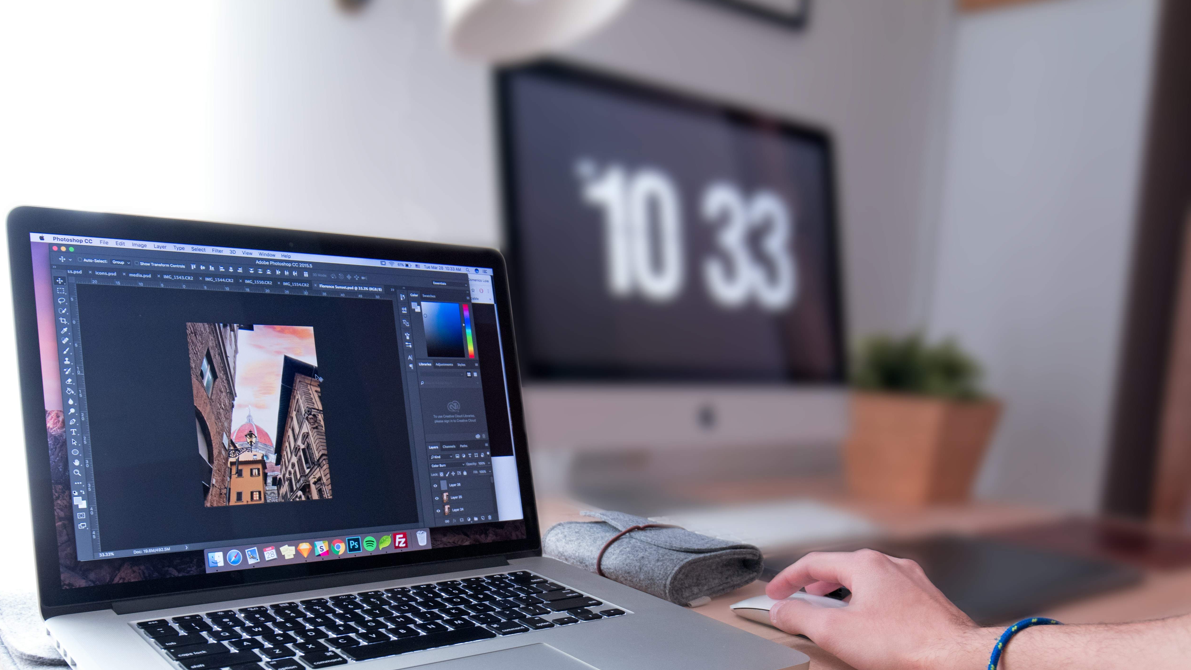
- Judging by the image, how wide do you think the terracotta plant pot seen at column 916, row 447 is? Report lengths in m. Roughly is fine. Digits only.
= 0.18
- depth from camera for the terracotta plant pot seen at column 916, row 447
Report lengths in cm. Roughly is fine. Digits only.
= 135
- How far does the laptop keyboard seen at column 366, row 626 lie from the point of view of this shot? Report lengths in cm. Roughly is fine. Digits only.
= 58
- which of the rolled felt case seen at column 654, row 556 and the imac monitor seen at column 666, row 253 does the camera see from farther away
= imac monitor
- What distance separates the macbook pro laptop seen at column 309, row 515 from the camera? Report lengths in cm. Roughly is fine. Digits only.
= 64
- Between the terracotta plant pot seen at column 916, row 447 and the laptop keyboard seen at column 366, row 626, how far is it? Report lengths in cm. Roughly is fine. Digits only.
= 98
